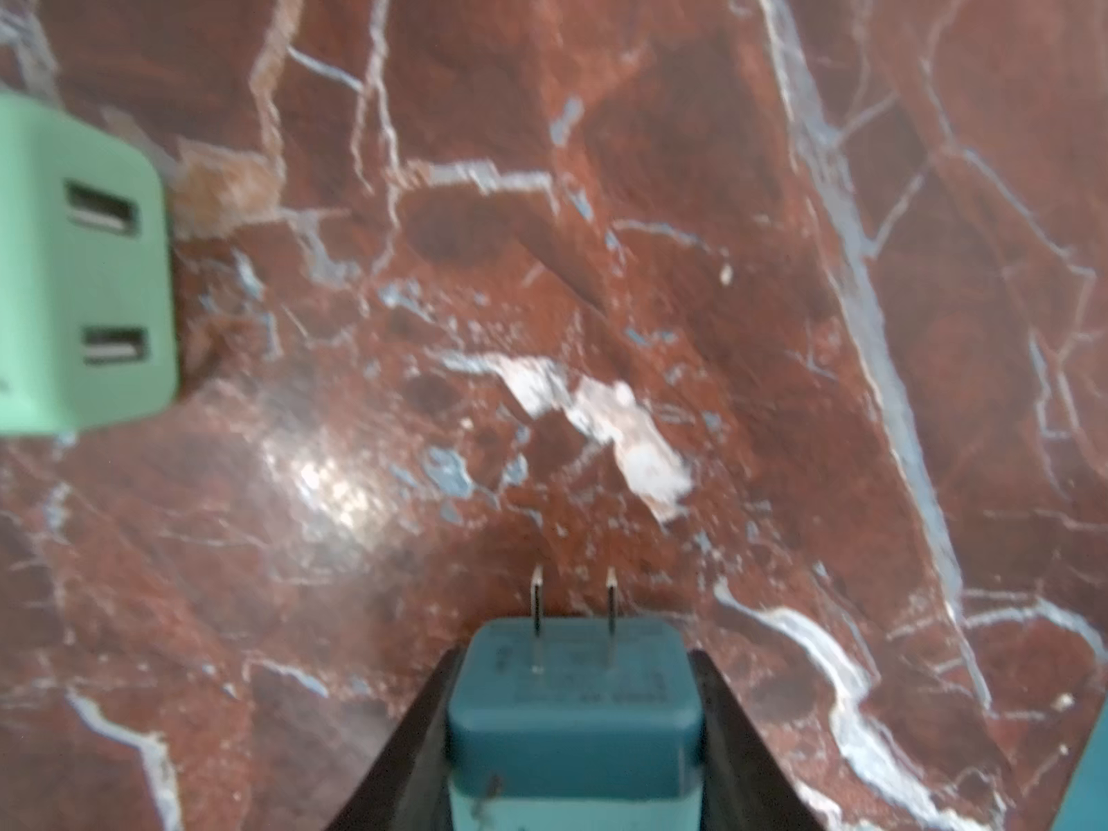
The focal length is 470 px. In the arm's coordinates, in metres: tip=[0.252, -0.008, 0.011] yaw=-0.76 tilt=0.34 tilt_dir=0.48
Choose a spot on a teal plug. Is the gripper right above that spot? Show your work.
Teal plug: at (571, 708)
Spot straight below the gripper: (578, 683)
Offset right in the image: about -0.003 m
Offset up in the image: about 0.012 m (measured in the arm's xy plane; from this camera angle, the point appears below the landing spot)
Image right, in the arm's axes = (cos(yaw), sin(yaw)) = (cos(-0.76), sin(-0.76)) = (0.725, -0.689)
Image up, in the arm's axes = (-sin(yaw), cos(yaw)) = (0.689, 0.725)
Move = offset right * image right + offset up * image up = -0.003 * (0.725, -0.689) + 0.012 * (0.689, 0.725) = (0.006, 0.011) m
New position = tip + move = (0.252, -0.008) + (0.006, 0.011) = (0.258, 0.003) m
Length of the move = sqrt(0.006^2 + 0.011^2) = 0.013 m
Lined up (within 0.02 m)? 0.013 < 0.02, so yes
